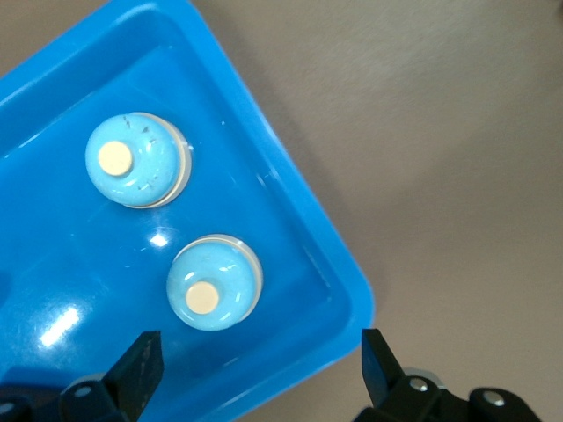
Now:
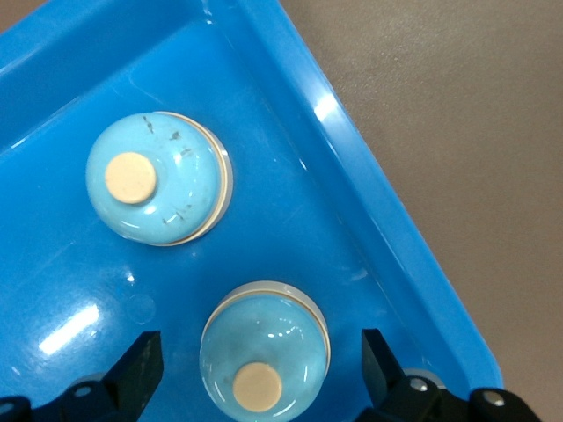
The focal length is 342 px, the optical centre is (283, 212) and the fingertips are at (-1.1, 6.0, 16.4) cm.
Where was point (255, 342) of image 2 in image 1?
[203, 270]
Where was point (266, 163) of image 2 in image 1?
[215, 149]
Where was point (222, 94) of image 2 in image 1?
[183, 99]
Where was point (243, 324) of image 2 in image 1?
[195, 259]
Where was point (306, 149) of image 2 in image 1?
[241, 139]
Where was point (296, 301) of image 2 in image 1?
[236, 247]
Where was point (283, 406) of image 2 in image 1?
[222, 314]
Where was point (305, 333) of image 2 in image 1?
[239, 267]
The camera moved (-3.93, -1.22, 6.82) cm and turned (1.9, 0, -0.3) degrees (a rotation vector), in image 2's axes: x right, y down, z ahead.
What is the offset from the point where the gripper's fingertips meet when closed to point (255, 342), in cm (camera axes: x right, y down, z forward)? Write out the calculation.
Same point in image 1: (203, 270)
Lens distortion: small
With the camera's turn undone = (203, 270) rotated by (-1.9, 0, 0.3) degrees = (202, 281)
Disparity in y = 281 − 342 = -61 px
Pixels from centre = 281 − 212 = 69 px
Depth = (focal length × move down − pixels from centre × move ahead) / disparity = (342 × (-1.22) − 69 × 6.82) / (-61) = (-417.24 − 470.58) / (-61) = -887.82 / (-61) = 14.6 cm
Right of the camera = (x − centre x) × depth / focal length = (255 − 283) × 14.6 / 342 = -1.2 cm
Down from the camera = (y − centre y) × depth / focal length = (342 − 212) × 14.6 / 342 = 5.5 cm
From the fingertips = (right, down, depth) − fingertips = (-1.2, 5.5, 14.6) − (-1.1, 6.0, 16.4) = (-0.1, -0.5, -1.8) cm
If I closed now, would that point be between the fingertips? yes
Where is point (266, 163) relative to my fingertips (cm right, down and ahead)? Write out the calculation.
Same point in image 1: (215, 149)
Lens distortion: small
With the camera's turn undone = (215, 149) rotated by (-1.9, 0, 0.3) degrees = (216, 160)
Disparity in x = 216 − 266 = -50 px
Pixels from centre = 216 − 283 = -67 px
Depth = (focal length × move right − pixels from centre × move ahead) / disparity = (342 × (-3.93) − (-67) × 6.82) / (-50) = (-1344.06 − (-456.94)) / (-50) = -887.12 / (-50) = 17.7 cm
Right of the camera = (x − centre x) × depth / focal length = (266 − 283) × 17.7 / 342 = -0.9 cm
Down from the camera = (y − centre y) × depth / focal length = (163 − 212) × 17.7 / 342 = -2.5 cm
From the fingertips = (right, down, depth) − fingertips = (-0.9, -2.5, 17.7) − (-1.1, 6.0, 16.4) = (0.2, -8.5, 1.3) cm
If I closed now, would that point be between the fingertips? no
